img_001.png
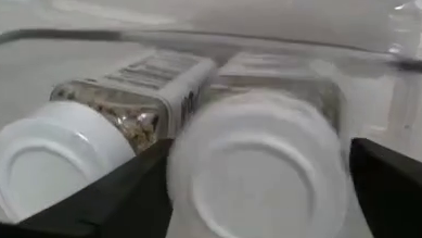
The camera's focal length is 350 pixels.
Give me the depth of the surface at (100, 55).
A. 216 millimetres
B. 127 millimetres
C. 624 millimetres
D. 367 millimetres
A
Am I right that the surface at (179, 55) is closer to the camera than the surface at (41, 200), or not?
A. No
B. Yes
A
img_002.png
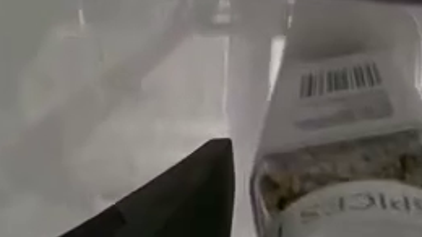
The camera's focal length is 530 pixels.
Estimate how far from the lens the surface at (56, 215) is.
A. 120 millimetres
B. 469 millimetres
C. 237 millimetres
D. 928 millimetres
C
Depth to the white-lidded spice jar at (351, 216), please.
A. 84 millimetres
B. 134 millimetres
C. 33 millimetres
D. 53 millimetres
A
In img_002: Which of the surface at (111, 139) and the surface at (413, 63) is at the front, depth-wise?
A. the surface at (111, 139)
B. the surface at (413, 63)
B
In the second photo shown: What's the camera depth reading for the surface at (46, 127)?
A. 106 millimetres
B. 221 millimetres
B
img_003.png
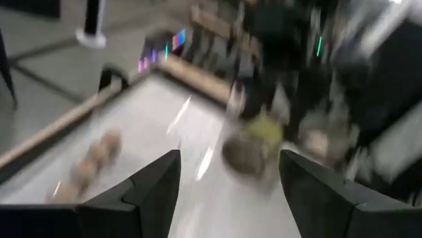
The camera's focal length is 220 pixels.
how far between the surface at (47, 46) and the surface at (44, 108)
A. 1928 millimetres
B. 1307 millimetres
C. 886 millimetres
C
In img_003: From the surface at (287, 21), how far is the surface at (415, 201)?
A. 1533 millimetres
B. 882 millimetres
B
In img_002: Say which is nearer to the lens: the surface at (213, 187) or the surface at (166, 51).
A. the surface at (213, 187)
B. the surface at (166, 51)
A
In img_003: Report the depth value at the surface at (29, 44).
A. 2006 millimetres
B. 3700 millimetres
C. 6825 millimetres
A
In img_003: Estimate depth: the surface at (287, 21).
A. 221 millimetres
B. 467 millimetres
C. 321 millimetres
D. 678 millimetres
A
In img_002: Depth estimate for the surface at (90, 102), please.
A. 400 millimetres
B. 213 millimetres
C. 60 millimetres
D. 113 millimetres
B
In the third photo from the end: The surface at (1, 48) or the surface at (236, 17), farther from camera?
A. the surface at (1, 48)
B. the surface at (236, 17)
A
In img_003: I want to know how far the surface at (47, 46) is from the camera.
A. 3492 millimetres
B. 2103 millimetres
B
